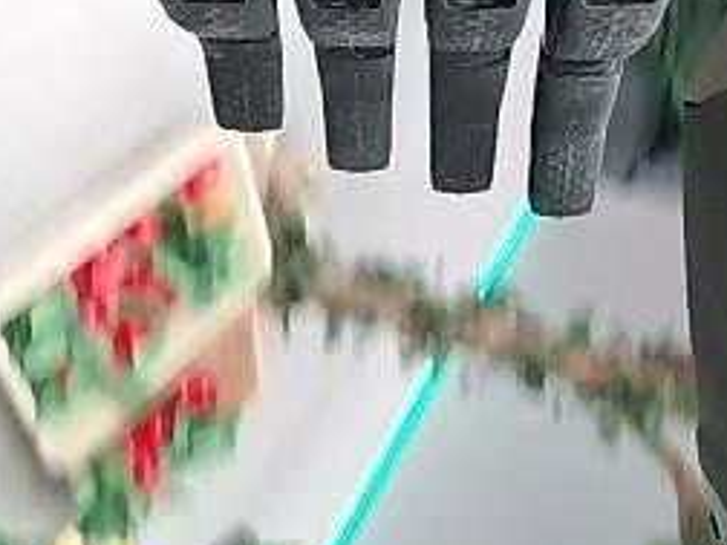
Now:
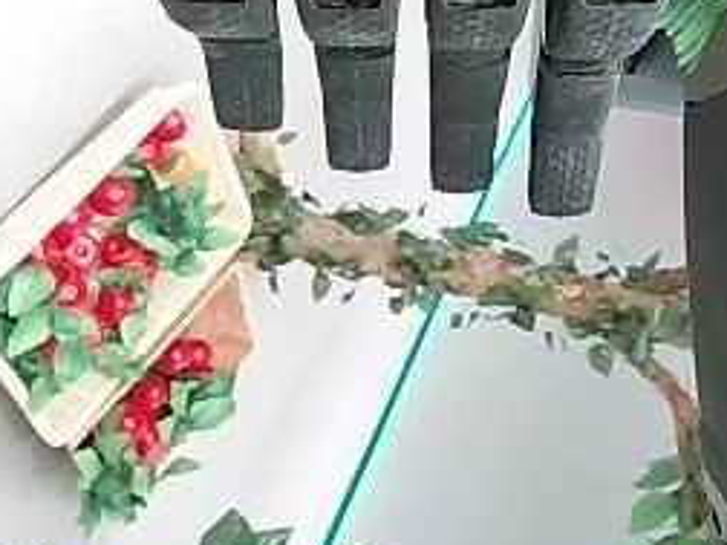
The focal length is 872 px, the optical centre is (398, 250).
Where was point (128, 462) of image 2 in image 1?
[124, 487]
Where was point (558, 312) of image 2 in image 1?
[567, 375]
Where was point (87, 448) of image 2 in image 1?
[87, 468]
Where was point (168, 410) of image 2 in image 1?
[169, 437]
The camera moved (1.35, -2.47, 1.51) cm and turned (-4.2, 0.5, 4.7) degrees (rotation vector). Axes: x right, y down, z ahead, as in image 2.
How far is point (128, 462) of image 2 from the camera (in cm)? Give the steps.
Match in image 1: (124, 487)
Lens distortion: small
With the camera's turn undone = (124, 487) rotated by (4.2, -0.5, -4.7) degrees = (138, 442)
Parallax in y = 442 - 462 = -20 px
Pixels from centre = 442 - 250 = 192 px
Depth = (focal length · move down - pixels from centre · move ahead) / parallax = (872 · (-2.47) - 192 · 1.51) / (-20) = (-2153.84 - 289.92) / (-20) = -2443.76 / (-20) = 122.2 cm
